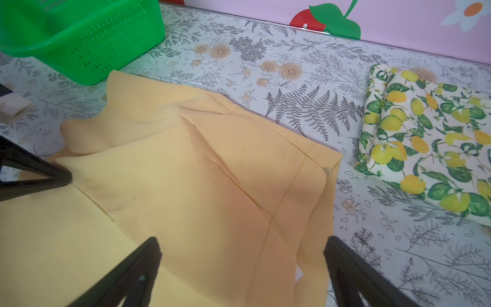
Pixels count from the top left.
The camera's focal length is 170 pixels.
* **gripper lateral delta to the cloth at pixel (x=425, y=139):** 22.9cm right
